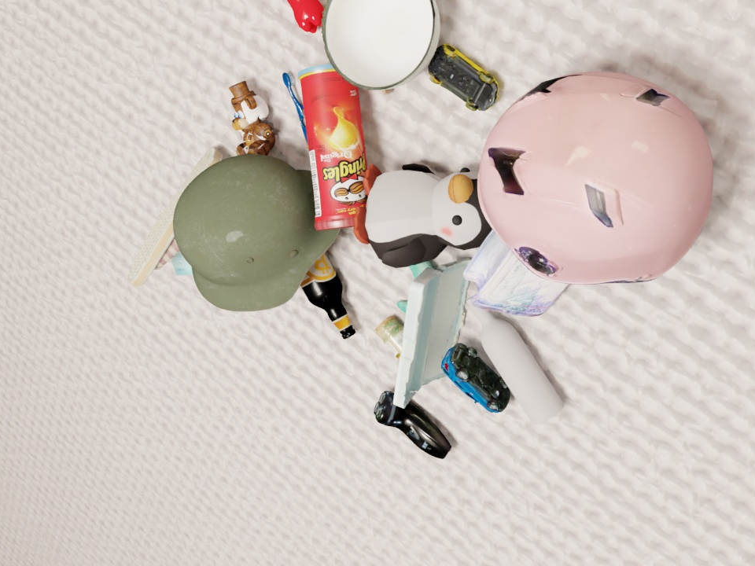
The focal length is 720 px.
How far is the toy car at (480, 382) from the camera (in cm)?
103.3
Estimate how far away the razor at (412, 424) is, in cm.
113.9
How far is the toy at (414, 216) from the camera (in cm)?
95.3
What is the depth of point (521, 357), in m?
0.977
